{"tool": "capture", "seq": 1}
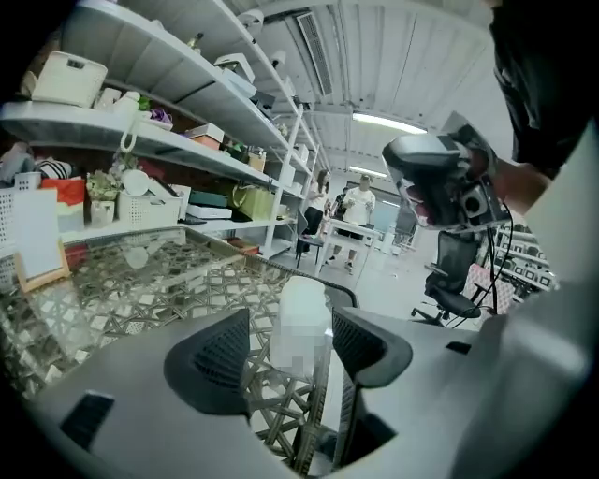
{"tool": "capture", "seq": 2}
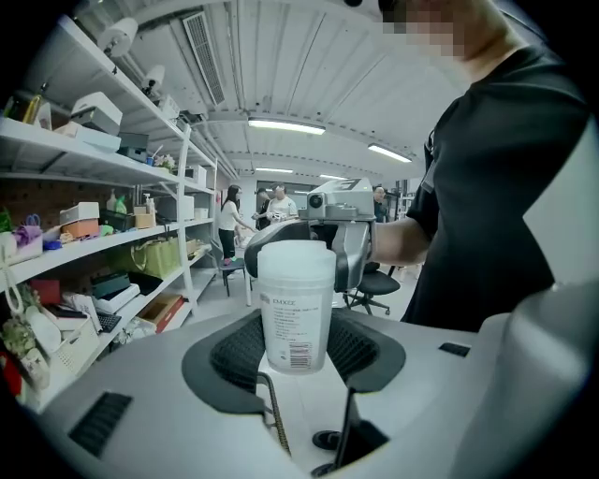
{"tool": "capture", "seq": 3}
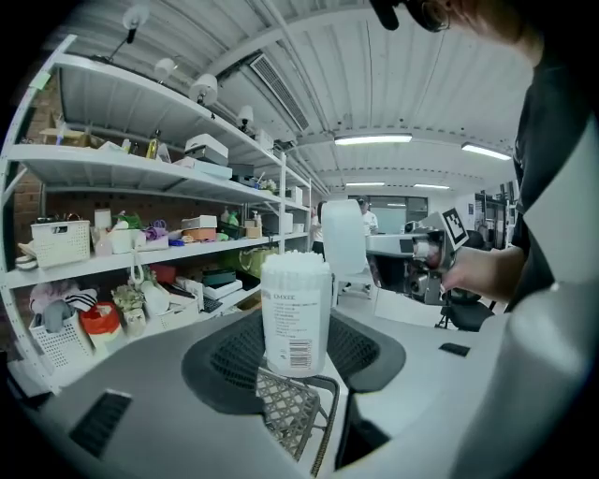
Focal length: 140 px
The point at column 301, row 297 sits 0.08 m from the camera.
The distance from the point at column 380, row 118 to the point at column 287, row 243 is 2.57 m.
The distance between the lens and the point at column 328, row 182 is 4.98 m.
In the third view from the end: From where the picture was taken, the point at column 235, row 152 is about 0.82 m away.
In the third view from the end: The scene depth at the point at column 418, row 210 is 0.13 m.
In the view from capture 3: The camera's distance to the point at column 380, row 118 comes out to 1.57 m.
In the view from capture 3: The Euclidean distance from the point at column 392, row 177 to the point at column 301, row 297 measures 4.88 m.
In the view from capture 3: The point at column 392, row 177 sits 3.55 m from the camera.
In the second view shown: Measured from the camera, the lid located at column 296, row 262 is 0.08 m away.
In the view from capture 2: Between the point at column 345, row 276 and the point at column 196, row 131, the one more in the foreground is the point at column 345, row 276.
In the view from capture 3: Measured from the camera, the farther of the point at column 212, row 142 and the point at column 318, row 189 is the point at column 318, row 189.
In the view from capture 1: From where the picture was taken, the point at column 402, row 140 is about 0.09 m away.
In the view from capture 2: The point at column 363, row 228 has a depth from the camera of 0.13 m.
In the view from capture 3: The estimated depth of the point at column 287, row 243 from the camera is 2.50 m.
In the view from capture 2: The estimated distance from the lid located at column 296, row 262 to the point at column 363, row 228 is 0.08 m.
